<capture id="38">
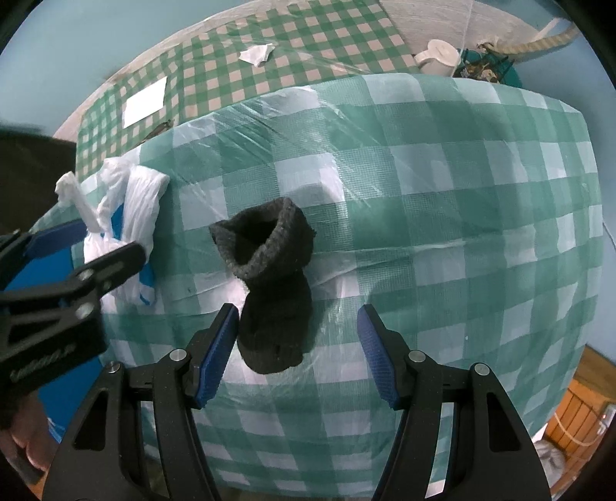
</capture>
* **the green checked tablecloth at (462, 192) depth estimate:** 11.5cm.
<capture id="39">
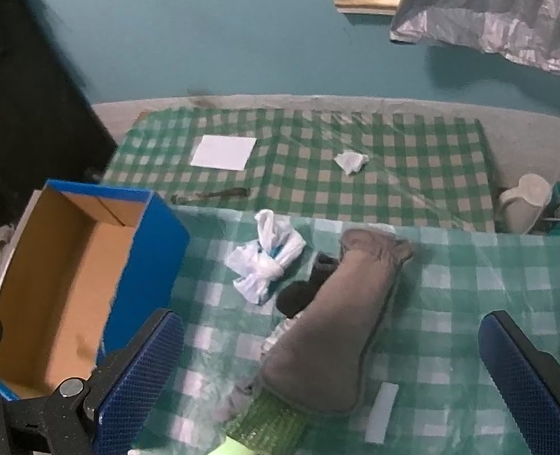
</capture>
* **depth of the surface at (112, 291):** 46.6cm.
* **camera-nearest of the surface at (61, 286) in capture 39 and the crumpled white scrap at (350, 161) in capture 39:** The surface at (61, 286) in capture 39.
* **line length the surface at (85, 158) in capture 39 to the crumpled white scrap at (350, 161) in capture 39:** 105.3cm.
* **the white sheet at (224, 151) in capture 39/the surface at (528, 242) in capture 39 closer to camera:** The surface at (528, 242) in capture 39.
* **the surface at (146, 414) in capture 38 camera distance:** 18.2cm.
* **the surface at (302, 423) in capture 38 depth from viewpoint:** 14.8cm.
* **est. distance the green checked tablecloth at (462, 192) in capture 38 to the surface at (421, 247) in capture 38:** 4.4cm.
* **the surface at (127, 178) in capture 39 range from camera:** 105.6cm.
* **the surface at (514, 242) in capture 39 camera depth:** 37.9cm.
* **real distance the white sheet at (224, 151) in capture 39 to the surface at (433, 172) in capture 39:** 59.1cm.
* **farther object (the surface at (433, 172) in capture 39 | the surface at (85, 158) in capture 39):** The surface at (85, 158) in capture 39.
